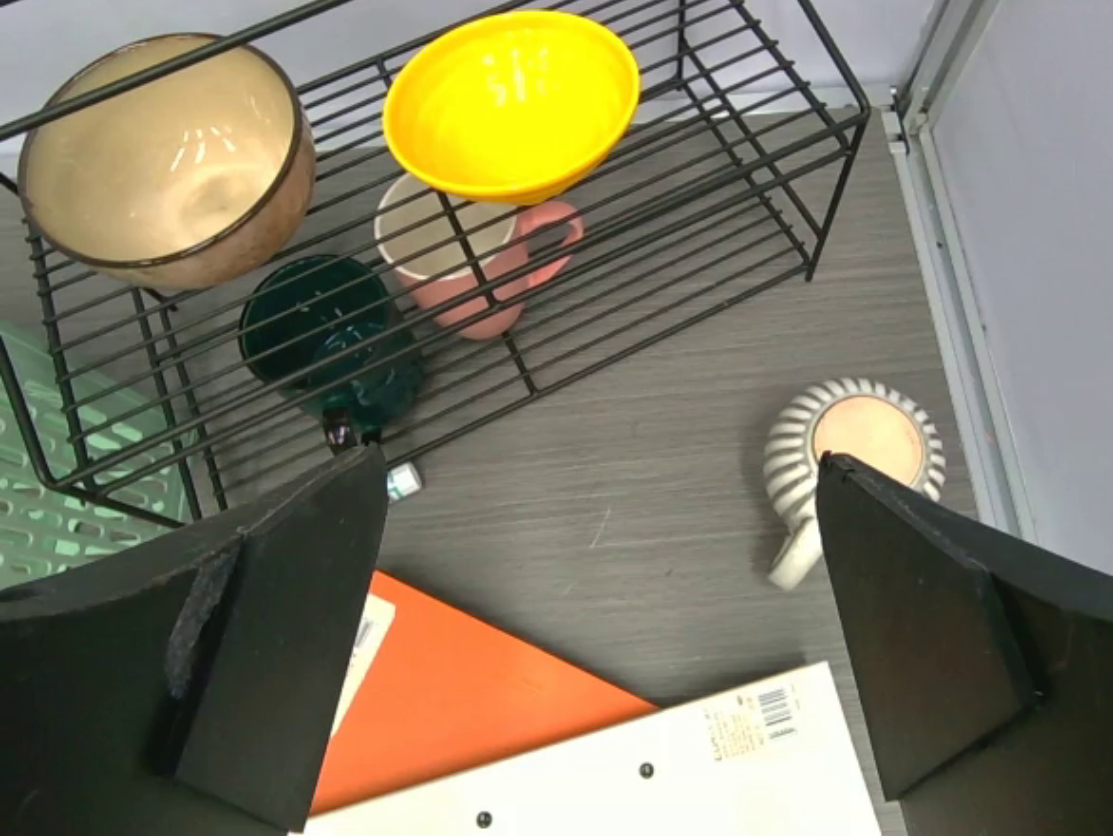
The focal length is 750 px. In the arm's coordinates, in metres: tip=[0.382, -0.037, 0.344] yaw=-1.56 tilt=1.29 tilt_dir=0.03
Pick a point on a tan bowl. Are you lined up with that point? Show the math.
Tan bowl: pixel (171, 185)
Going straight down, the gripper lands at: (634, 628)
Error right in the picture ≈ -0.237 m
Error up in the picture ≈ 0.204 m
Picture right, in the arm's axes = (cos(yaw), sin(yaw)) = (cos(-1.56), sin(-1.56)) = (0.011, -1.000)
Picture up, in the arm's axes = (-sin(yaw), cos(yaw)) = (1.000, 0.011)
Move = error right * picture right + error up * picture up = -0.237 * (0.011, -1.000) + 0.204 * (1.000, 0.011) = (0.201, 0.239) m
Goal = tip + move = (0.382, -0.037) + (0.201, 0.239) = (0.583, 0.202) m
Length of the move = sqrt(0.201^2 + 0.239^2) = 0.312 m
Lined up (within 0.02 m)? 0.312 >= 0.02, so no
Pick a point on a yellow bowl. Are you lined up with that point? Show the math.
Yellow bowl: pixel (513, 103)
Going straight down, the gripper lands at: (634, 628)
Error right in the picture ≈ -0.059 m
Error up in the picture ≈ 0.254 m
Picture right, in the arm's axes = (cos(yaw), sin(yaw)) = (cos(-1.56), sin(-1.56)) = (0.011, -1.000)
Picture up, in the arm's axes = (-sin(yaw), cos(yaw)) = (1.000, 0.011)
Move = error right * picture right + error up * picture up = -0.059 * (0.011, -1.000) + 0.254 * (1.000, 0.011) = (0.253, 0.062) m
Goal = tip + move = (0.382, -0.037) + (0.253, 0.062) = (0.635, 0.025) m
Length of the move = sqrt(0.253^2 + 0.062^2) = 0.260 m
Lined up (within 0.02 m)? 0.260 >= 0.02, so no
